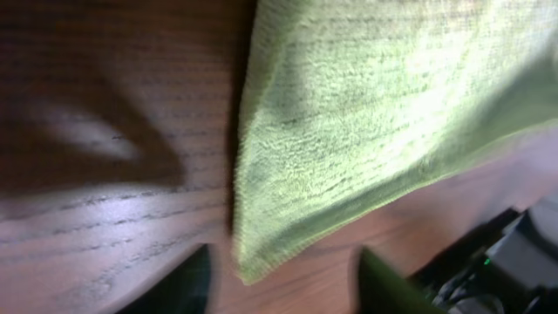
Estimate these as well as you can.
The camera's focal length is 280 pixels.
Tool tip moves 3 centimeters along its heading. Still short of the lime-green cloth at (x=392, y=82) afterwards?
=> yes
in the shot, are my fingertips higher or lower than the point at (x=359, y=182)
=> lower
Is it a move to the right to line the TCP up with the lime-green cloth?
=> yes
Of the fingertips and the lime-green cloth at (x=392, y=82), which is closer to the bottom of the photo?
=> the fingertips
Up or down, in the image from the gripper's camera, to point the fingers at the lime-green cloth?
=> up
